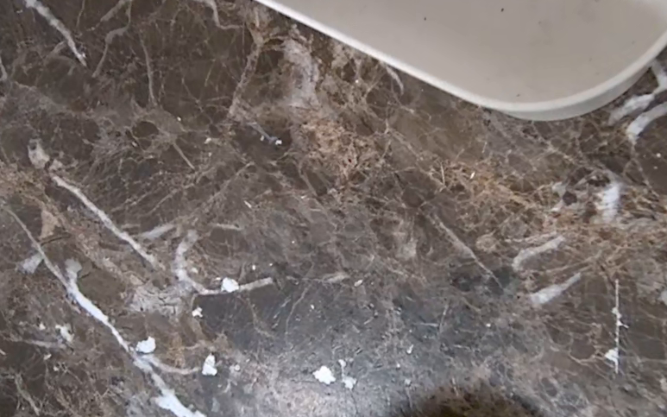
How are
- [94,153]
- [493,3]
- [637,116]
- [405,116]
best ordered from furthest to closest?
[94,153] > [405,116] > [493,3] > [637,116]

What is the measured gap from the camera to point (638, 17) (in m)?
0.208

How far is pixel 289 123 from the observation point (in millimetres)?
284

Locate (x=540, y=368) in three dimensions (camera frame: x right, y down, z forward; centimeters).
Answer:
(8.7, 6.2, 23.0)

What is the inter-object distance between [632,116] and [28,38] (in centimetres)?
32.4

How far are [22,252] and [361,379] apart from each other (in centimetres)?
21.1

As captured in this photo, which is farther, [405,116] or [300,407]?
[300,407]

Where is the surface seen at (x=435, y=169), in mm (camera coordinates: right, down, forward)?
(46, -16, 251)

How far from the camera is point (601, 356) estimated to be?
219mm

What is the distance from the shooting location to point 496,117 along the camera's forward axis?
0.238 metres

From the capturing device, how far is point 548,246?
22.9 centimetres

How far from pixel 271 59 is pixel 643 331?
0.203 m

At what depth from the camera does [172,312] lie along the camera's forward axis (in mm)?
315

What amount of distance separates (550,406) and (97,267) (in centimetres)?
24.2

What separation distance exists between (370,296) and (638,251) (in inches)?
4.61

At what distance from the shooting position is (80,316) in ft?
1.124

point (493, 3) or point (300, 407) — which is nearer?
point (493, 3)

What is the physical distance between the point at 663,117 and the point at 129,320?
27.4 centimetres

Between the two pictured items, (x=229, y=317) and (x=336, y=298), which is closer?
(x=336, y=298)

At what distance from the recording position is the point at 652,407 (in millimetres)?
210

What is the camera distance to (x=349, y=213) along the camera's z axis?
27.0 cm

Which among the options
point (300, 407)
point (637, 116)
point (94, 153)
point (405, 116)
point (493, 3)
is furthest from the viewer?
point (94, 153)

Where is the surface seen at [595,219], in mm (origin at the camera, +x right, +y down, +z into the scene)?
(107, 4, 220)
